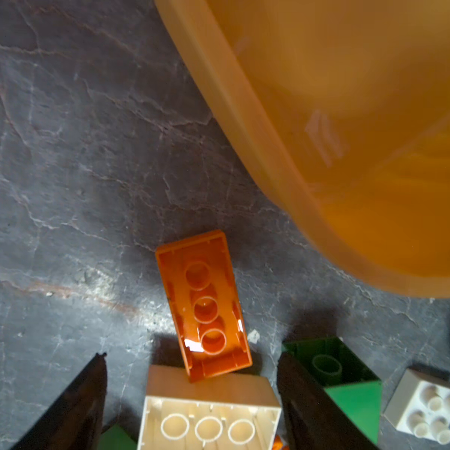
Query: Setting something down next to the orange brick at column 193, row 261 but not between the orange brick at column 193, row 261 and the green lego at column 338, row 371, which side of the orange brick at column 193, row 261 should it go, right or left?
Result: left
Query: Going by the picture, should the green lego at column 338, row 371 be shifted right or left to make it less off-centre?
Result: left
